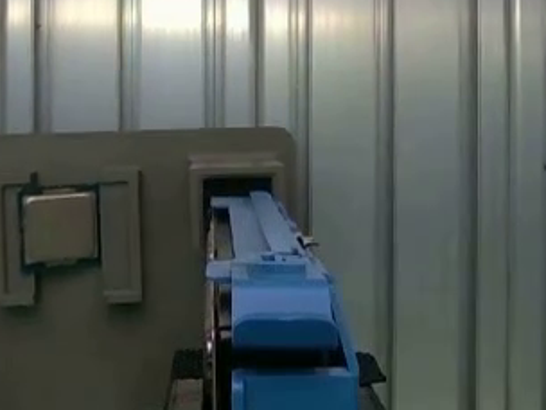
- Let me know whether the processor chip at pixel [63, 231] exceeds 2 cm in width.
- Yep.
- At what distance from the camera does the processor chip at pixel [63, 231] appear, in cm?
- 31.6 cm.
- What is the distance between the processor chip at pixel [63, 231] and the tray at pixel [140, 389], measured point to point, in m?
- 0.082 m.
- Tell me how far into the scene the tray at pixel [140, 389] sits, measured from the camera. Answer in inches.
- 12.8 in.
